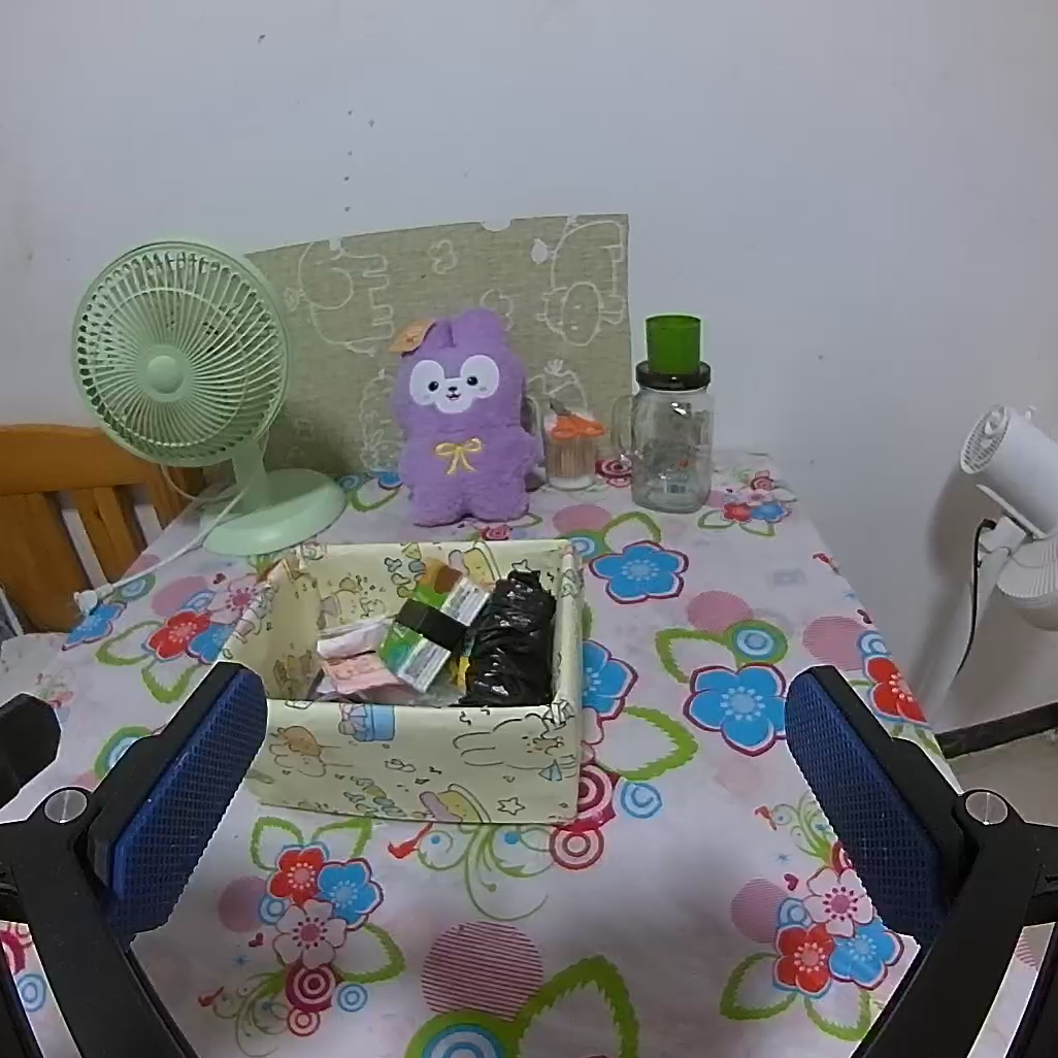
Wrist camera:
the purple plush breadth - 12 cm.
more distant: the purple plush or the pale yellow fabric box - The purple plush.
